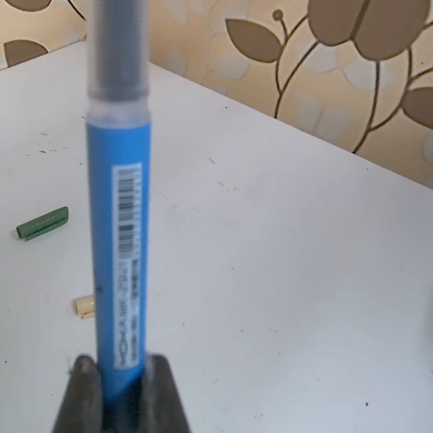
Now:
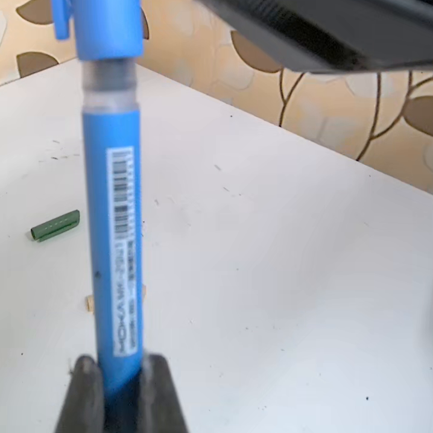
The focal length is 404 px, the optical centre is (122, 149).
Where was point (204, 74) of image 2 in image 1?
[198, 64]
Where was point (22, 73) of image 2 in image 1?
[10, 62]
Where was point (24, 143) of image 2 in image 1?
[11, 136]
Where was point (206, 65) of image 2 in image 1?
[200, 54]
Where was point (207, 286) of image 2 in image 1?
[201, 287]
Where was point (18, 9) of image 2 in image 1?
out of view
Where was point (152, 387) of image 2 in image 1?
on the gripper
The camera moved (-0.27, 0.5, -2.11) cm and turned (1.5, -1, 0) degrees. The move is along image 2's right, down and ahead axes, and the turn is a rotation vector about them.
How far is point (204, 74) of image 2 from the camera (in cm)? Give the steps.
Same point in image 1: (198, 64)
Lens distortion: small, but non-square pixels can throw off triangulation
Estimated depth ≈ 80.1 cm
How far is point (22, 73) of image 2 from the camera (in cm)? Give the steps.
Same point in image 1: (10, 62)
Lens distortion: small, but non-square pixels can throw off triangulation
Estimated depth ≈ 77.3 cm
